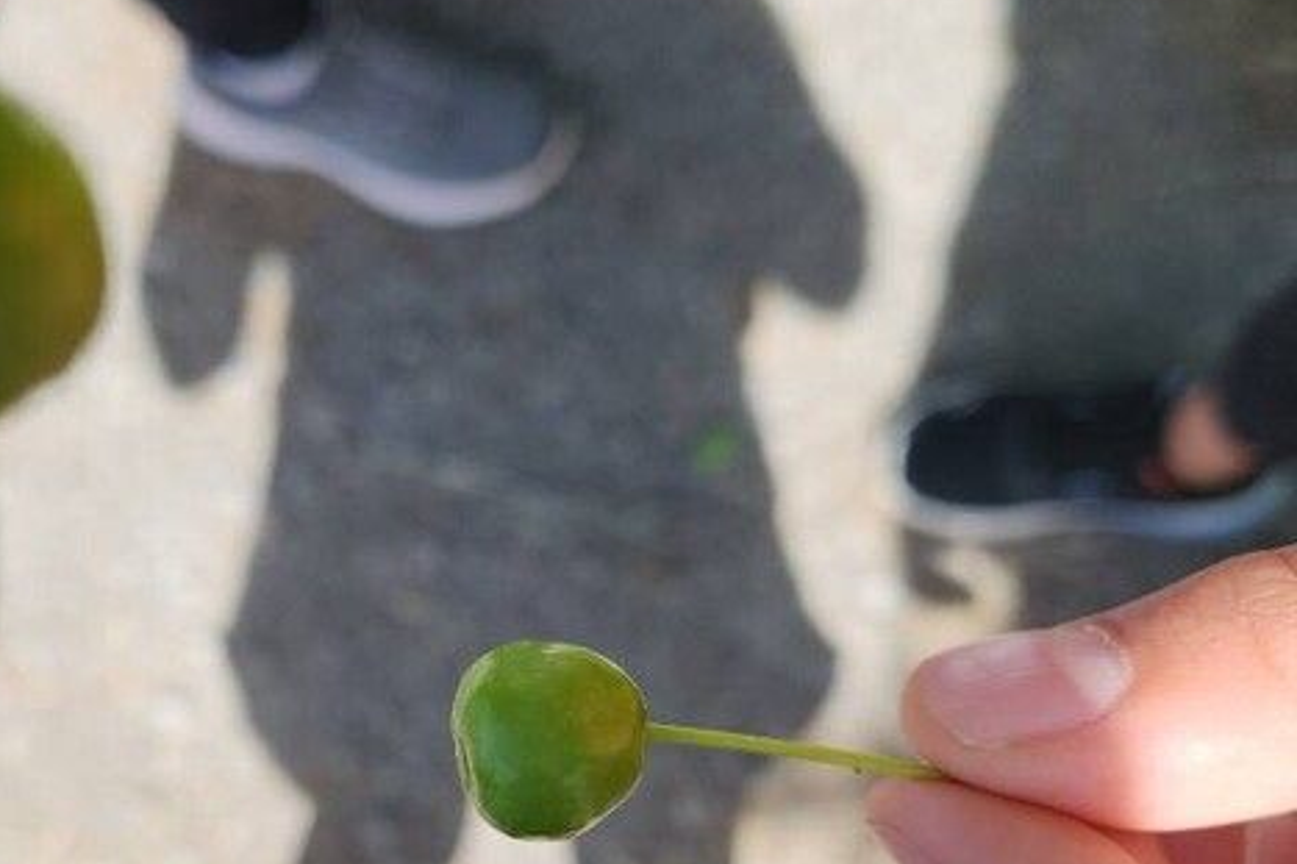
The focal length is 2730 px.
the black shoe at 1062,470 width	0.1 metres.
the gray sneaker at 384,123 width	0.1 metres.
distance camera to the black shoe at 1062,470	1.7 metres.
